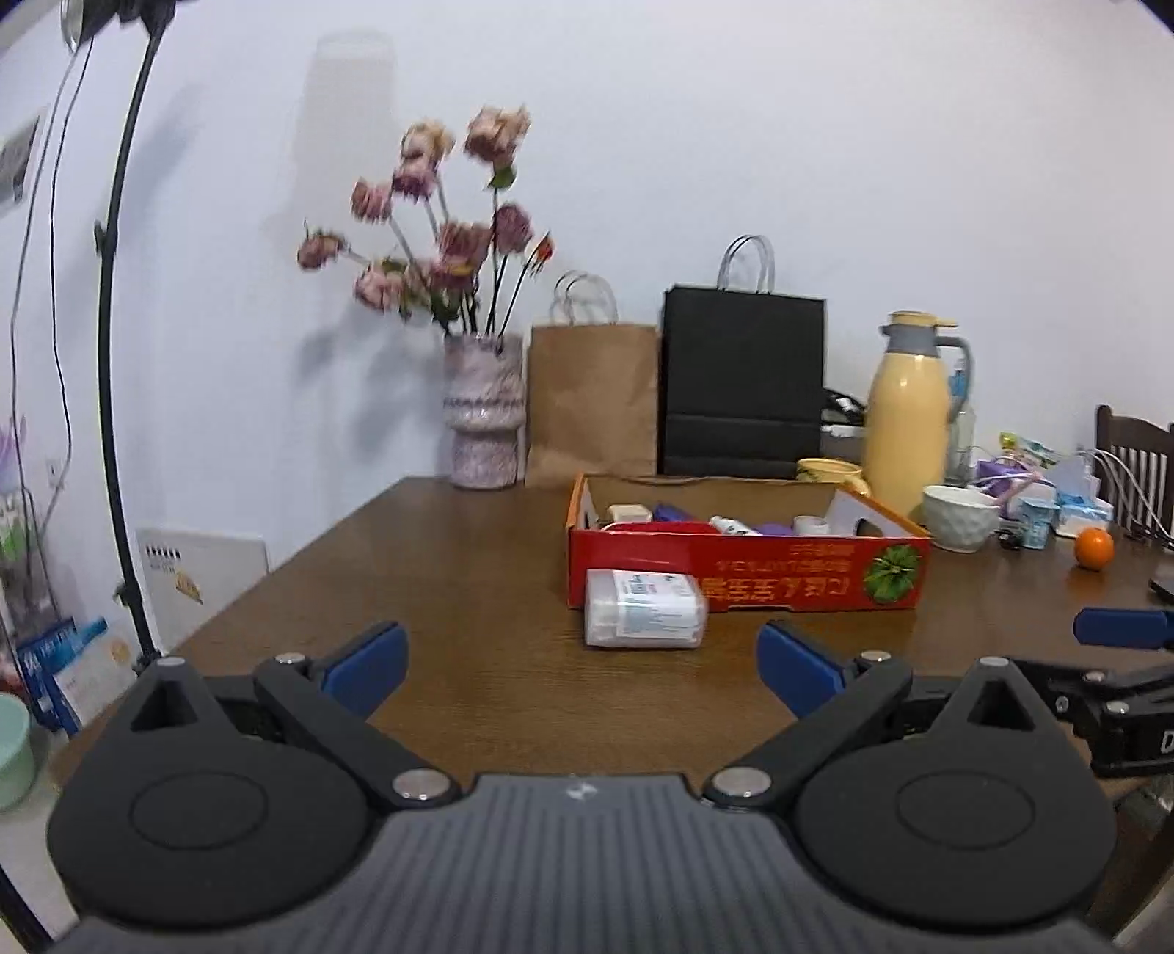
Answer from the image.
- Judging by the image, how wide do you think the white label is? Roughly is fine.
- 57 mm
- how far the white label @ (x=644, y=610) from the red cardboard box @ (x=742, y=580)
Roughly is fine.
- 107 mm
